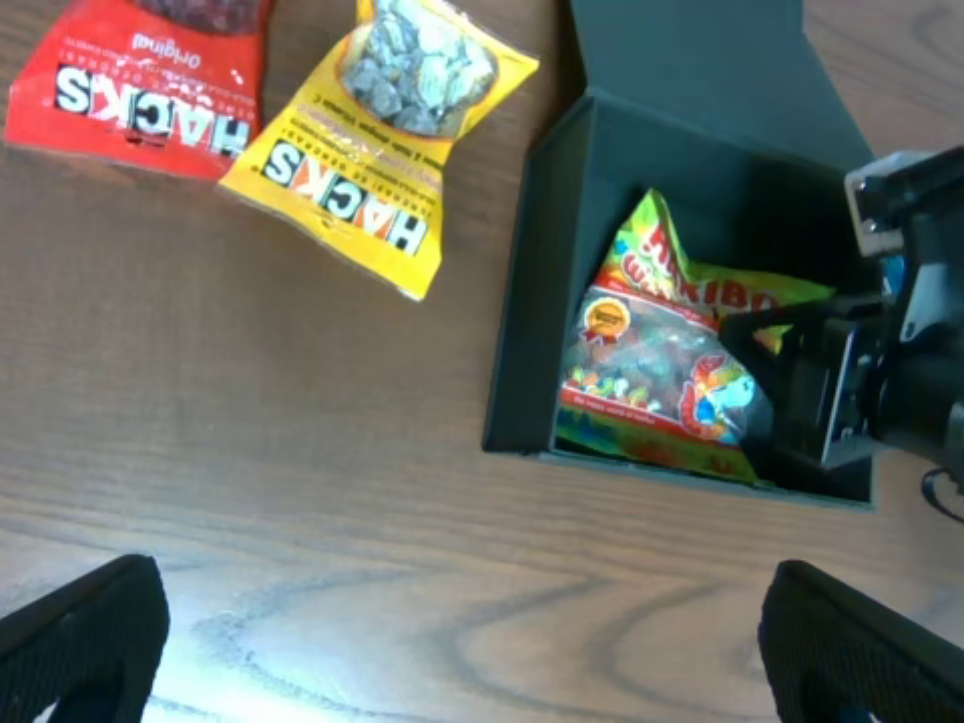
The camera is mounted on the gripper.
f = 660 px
How deep is the packet located at x=139, y=81 relative to the fingertips, in the gripper's pointing direction (cm)? Leave out the unit.
=> 26.7
how far left or right do the fingers have to go to be in line with the packet located at x=139, y=81
Use cm. Leave out the unit. Count right as positive.
=> -15.3
Tell me how far into the scene the box located at x=709, y=121 sits, measured from the camera. Use cm. Leave out the unit.
=> 34.5
From what the wrist cam shows, up or down to be dead-on the packet located at x=139, y=81?
=> up
In the wrist image, what vertical offset does the box located at x=709, y=121 have from the end effector's pointing axis (cm)? Leave out the unit. Positive means up.
=> +3.5
